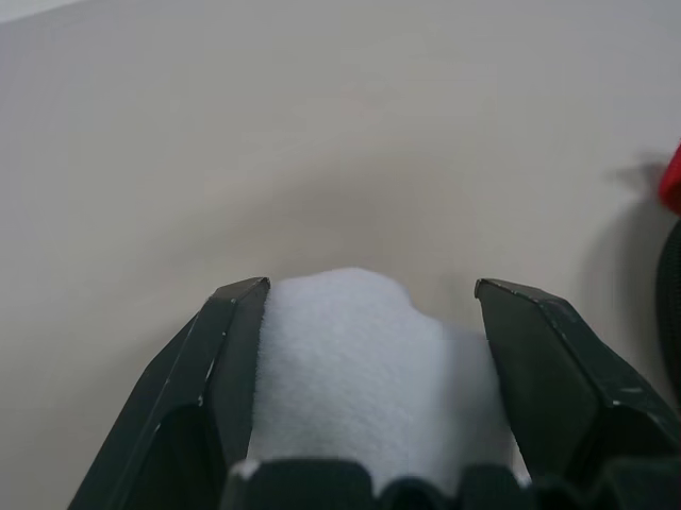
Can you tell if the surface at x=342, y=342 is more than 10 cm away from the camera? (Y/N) N.
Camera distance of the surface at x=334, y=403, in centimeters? 7.8 cm.
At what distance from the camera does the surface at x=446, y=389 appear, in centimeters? It's about 8.3 cm away.
